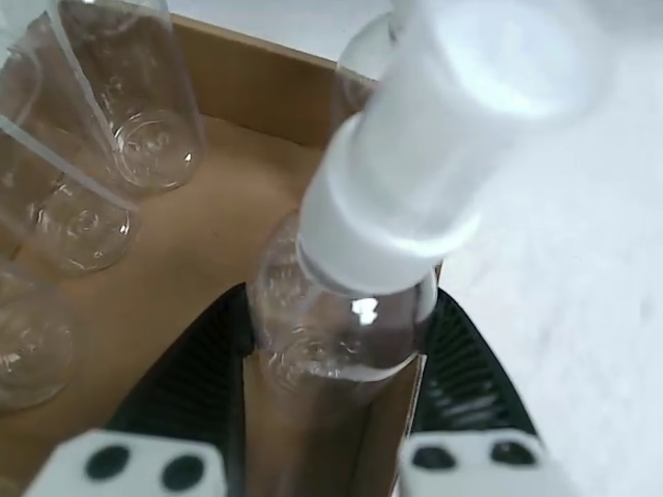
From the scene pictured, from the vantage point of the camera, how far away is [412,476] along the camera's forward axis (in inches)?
2.89

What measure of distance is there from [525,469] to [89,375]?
0.158m

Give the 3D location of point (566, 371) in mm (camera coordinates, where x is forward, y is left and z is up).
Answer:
(192, -92, -50)

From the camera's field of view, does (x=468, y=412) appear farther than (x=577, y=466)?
No

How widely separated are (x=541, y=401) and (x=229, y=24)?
22.7 cm

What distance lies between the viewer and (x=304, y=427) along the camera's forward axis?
171 mm

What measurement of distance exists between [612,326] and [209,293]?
17.2 centimetres

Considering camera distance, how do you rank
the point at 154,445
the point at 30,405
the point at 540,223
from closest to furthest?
the point at 154,445
the point at 30,405
the point at 540,223

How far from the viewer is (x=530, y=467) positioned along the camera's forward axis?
75 mm

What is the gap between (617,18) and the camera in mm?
272

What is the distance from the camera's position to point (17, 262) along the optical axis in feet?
0.608

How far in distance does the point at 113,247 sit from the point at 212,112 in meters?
0.075

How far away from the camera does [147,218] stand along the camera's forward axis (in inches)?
7.78

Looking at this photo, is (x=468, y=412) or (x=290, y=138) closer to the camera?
(x=468, y=412)

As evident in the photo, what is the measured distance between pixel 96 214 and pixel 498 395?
0.553 feet

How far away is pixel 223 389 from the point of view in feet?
0.317

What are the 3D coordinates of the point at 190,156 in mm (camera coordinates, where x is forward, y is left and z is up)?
(203, 65, 40)

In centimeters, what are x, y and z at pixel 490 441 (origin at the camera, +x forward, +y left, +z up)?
(8.0, -2.6, -3.3)

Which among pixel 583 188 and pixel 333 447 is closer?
pixel 333 447

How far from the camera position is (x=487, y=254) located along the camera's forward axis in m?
0.206

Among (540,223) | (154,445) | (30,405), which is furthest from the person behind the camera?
(540,223)

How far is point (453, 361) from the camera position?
0.341 ft

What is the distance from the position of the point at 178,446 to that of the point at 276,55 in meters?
0.143
